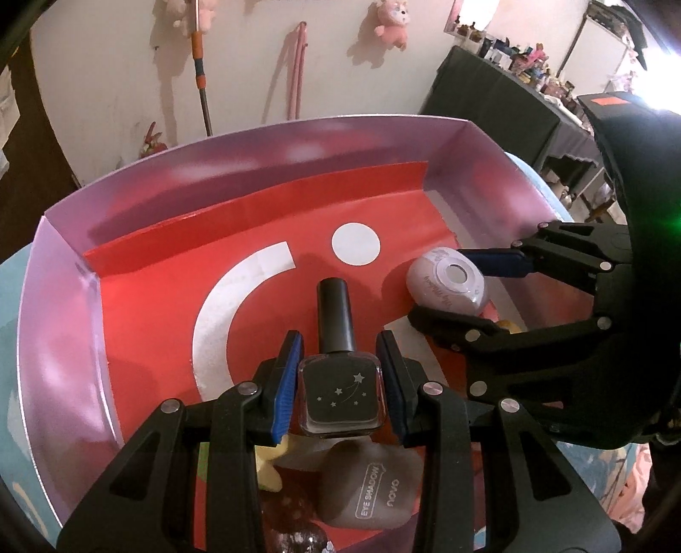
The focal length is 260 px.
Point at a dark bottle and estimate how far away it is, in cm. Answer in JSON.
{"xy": [341, 400], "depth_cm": 9.1}
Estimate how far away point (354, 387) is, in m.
0.094
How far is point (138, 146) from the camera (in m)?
0.773
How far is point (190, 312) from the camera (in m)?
0.133
